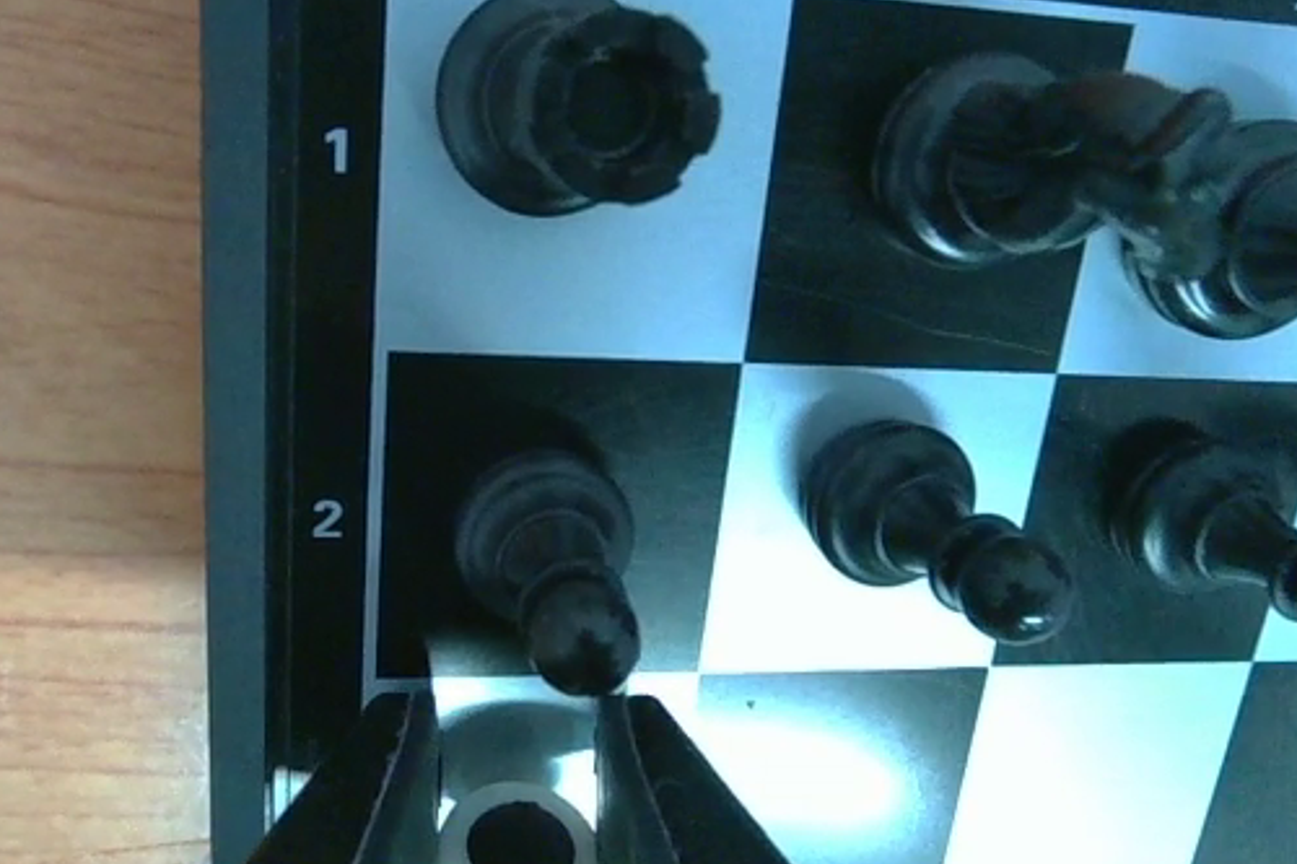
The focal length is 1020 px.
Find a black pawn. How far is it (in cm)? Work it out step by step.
Pixel: (893, 515)
Edges: (835, 439), (1020, 643)
Size in pixels = sqrt((1020 - 835)^2 + (643 - 439)^2) = 275 px
Actual size: about 2.4 cm
Depth = focal length * actual size / size in pixels = 1020 * 2.4 / 275 = 8.9 cm
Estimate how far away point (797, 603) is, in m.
0.099
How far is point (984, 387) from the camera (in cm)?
9.5
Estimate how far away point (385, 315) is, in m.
0.085
